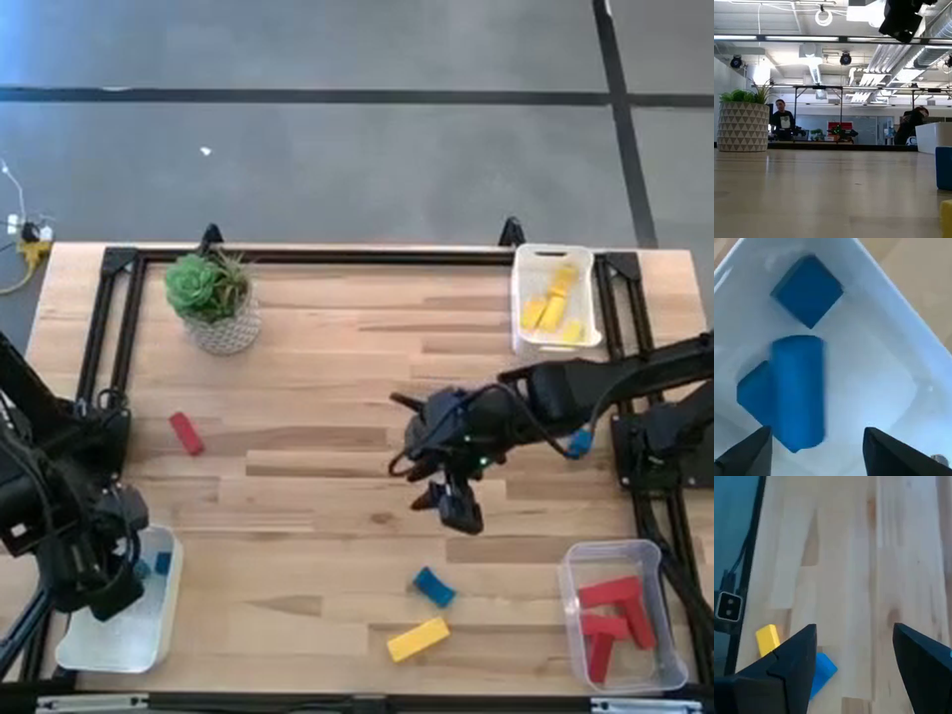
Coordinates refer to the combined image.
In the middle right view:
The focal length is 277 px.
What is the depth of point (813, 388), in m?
0.18
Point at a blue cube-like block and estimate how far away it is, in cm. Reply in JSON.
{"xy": [808, 290], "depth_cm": 16.9}
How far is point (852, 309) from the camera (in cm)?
20.4
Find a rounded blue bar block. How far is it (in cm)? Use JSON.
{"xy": [799, 399], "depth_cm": 18.2}
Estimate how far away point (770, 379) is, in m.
0.19
